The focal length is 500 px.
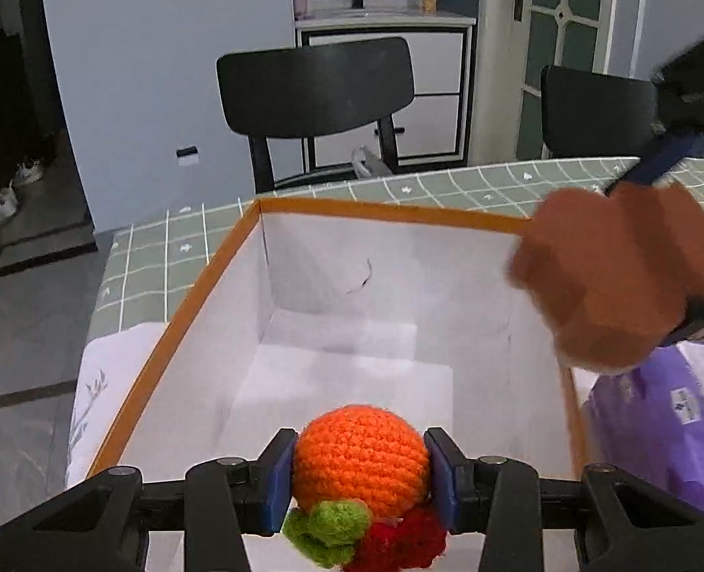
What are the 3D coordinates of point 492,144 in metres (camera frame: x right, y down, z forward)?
(0.598, -0.617, 2.036)

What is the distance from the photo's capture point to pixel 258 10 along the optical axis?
1548 mm

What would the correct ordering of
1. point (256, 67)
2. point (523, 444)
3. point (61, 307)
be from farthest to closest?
point (61, 307) → point (256, 67) → point (523, 444)

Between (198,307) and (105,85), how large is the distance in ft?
5.470

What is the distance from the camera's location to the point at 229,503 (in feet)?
0.278

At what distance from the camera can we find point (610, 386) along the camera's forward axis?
0.303m

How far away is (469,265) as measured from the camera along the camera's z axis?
0.360m

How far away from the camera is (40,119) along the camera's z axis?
108.64 inches

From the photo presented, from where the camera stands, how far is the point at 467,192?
61.5 centimetres

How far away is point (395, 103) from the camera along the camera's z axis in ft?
3.281

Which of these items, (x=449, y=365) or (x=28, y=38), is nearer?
(x=449, y=365)

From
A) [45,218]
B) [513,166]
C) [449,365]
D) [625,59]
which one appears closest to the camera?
[449,365]

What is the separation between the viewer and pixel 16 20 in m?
2.526

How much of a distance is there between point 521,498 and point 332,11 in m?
2.261

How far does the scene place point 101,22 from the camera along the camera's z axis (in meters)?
1.398

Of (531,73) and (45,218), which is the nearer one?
(531,73)

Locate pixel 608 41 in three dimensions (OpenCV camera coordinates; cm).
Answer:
(73.4, -73.0, 119.1)

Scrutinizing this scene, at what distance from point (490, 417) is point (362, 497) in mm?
232

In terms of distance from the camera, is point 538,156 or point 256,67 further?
point 538,156

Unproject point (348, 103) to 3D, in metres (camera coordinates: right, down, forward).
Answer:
(-0.010, -0.357, 0.931)

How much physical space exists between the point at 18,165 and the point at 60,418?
2112 millimetres

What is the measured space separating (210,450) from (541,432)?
0.678ft

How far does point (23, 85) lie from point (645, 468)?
3577 mm
